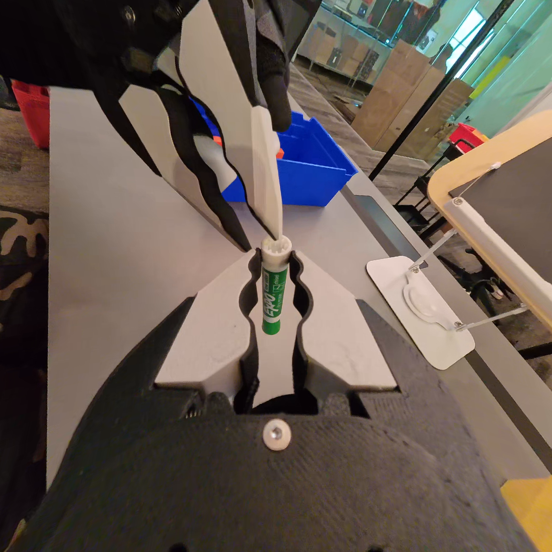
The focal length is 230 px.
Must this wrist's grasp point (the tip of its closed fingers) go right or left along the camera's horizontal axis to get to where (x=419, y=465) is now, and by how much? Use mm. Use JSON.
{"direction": "right", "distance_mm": 27}

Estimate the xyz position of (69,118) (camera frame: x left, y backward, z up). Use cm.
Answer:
(35.3, -39.7, 27.0)

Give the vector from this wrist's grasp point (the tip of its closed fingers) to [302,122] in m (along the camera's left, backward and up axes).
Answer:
(-0.062, -0.396, 0.350)

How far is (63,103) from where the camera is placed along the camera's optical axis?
0.41 meters

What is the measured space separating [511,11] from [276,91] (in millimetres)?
6066

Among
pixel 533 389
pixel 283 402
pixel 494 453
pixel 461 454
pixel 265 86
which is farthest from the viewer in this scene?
pixel 533 389

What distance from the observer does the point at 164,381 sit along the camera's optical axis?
64 mm

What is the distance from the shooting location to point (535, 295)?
0.29m

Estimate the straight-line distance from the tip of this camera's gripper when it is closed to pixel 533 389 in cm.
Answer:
62.4

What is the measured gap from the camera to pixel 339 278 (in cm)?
42.3

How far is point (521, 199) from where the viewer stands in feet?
1.08

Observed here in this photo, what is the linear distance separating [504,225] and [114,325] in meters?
0.52

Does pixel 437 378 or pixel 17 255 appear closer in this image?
pixel 437 378

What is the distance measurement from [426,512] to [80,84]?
332mm

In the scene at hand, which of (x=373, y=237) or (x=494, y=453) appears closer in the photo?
(x=494, y=453)

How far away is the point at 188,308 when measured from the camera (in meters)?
0.09

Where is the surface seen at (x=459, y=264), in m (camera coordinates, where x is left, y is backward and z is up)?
(-1.703, -2.152, 0.106)

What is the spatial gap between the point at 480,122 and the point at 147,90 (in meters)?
5.05

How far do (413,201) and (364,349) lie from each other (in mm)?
3117

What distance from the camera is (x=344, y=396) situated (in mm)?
60

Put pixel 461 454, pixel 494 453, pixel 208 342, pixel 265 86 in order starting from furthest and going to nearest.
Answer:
pixel 494 453, pixel 265 86, pixel 208 342, pixel 461 454

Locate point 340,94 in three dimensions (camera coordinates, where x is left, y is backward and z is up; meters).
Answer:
(-1.132, -4.081, 3.199)

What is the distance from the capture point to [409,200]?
103.30 inches

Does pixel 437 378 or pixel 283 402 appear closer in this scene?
pixel 437 378

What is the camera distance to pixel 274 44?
0.11 metres

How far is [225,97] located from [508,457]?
21.77 inches

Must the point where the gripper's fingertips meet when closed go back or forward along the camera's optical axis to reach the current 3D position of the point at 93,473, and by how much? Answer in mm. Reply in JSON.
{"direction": "back", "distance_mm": 105}
